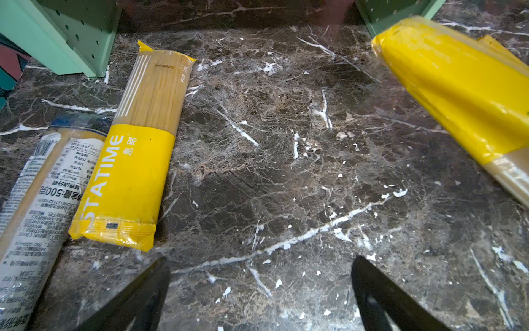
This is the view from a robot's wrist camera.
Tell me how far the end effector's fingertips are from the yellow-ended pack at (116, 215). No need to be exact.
It's 0.18 m.
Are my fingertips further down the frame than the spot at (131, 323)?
No.
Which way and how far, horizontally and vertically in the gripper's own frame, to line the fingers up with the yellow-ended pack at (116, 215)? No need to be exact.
Go 0.15 m left and 0.05 m down.
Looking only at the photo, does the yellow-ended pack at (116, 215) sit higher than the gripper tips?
Yes.
